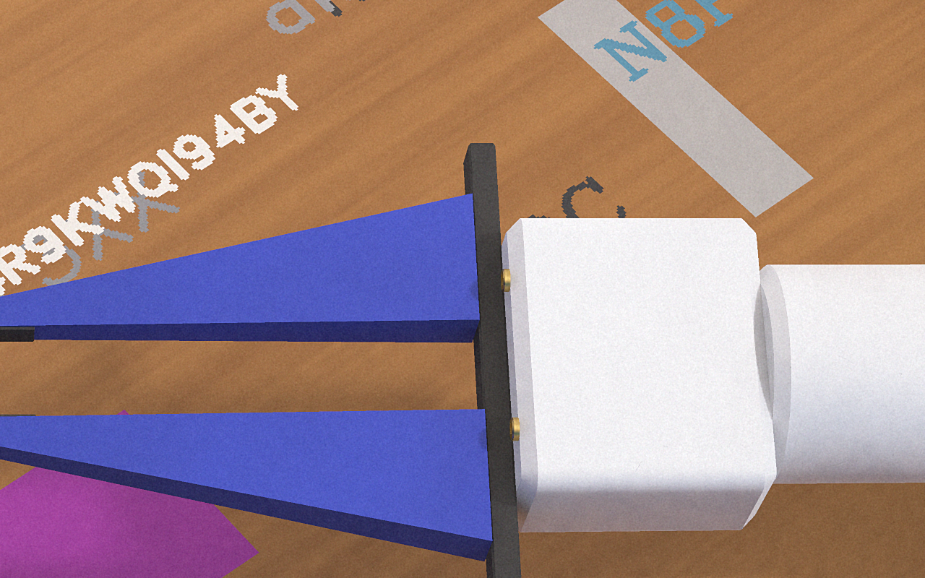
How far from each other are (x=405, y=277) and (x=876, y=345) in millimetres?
102

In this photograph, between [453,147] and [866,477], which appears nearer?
[866,477]

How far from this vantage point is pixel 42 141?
101.0cm

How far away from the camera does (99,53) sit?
1.027 meters

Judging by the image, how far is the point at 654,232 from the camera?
0.871m

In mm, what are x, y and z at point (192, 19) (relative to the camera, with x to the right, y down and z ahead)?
(-69, -69, 1034)

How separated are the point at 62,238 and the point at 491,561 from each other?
0.619 feet

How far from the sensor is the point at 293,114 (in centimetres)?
101.5

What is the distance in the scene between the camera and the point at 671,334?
86.2 cm

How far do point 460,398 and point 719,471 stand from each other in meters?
0.125

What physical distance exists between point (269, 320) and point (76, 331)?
0.041m

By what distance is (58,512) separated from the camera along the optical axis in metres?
0.944

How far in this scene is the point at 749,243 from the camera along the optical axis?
87.4cm

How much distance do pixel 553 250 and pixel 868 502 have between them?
12.4cm

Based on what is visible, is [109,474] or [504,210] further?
[504,210]

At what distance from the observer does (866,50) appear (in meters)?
1.028

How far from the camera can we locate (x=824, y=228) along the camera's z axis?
99.4 cm

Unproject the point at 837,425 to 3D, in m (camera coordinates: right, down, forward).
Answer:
(0.080, 0.029, 0.860)

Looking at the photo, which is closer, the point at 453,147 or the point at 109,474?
the point at 109,474

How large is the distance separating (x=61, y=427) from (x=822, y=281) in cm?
16.5

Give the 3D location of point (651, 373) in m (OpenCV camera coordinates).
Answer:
(0.040, 0.018, 0.858)
